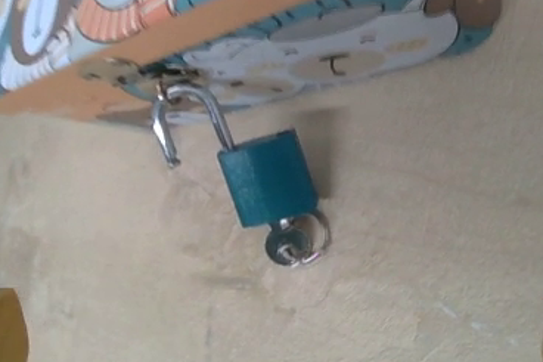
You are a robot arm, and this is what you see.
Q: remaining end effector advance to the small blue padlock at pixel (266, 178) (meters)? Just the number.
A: 0.073
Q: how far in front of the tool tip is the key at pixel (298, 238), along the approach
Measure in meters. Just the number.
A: 0.073
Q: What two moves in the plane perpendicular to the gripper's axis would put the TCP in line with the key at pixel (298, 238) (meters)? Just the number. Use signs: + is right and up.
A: (0.004, -0.044)
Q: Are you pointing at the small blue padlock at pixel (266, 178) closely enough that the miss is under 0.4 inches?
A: no
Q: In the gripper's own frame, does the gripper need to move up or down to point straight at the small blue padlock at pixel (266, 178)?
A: down
